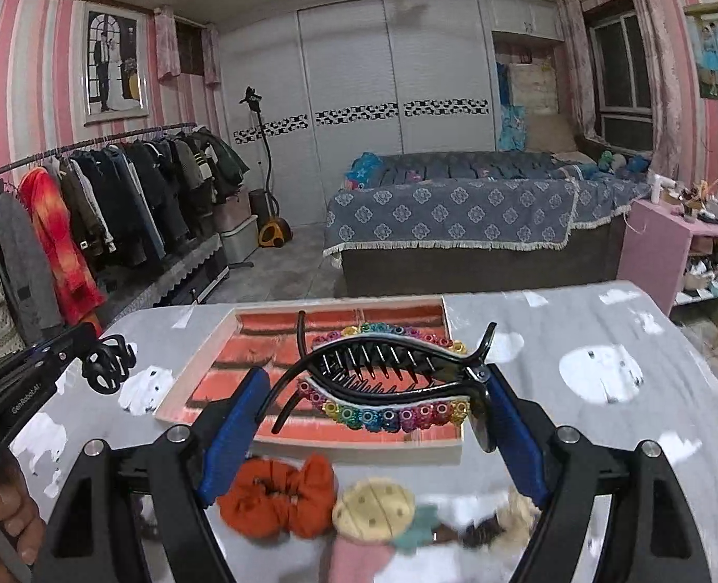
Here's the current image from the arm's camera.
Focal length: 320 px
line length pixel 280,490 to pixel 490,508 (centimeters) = 17
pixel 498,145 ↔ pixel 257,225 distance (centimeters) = 270
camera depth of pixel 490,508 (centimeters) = 20
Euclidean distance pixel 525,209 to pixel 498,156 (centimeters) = 182
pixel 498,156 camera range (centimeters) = 280
